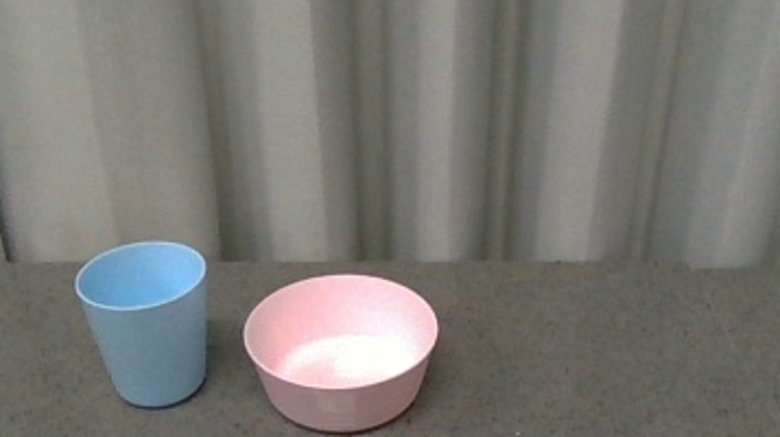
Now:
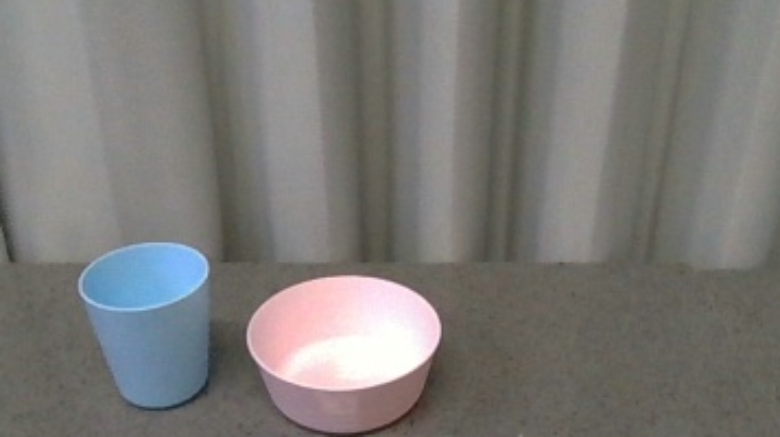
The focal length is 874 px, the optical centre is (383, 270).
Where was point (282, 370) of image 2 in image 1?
[279, 369]
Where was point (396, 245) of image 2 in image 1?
[393, 244]
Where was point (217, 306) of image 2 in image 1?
[214, 305]
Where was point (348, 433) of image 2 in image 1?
[345, 432]
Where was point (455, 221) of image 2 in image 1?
[452, 220]
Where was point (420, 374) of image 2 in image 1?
[417, 373]
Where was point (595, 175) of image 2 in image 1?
[592, 174]
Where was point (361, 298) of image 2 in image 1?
[358, 297]
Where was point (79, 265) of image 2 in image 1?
[76, 264]
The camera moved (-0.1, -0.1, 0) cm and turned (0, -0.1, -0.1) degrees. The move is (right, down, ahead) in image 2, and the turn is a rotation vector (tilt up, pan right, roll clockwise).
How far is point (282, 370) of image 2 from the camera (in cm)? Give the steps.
Match in image 1: (279, 369)
Lens distortion: small
Corrected for the turn = (279, 369) rotated by (0, 0.1, 0.1) degrees = (280, 369)
Shift in x = 280 - 282 = -2 px, too small to triangulate
Depth ≈ 56.6 cm
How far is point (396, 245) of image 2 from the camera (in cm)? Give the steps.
Match in image 1: (393, 244)
Lens distortion: small
Corrected for the turn = (393, 244) rotated by (0, 0.1, 0.1) degrees = (395, 244)
Shift in x = 395 - 396 = -1 px, too small to triangulate
Depth ≈ 74.0 cm
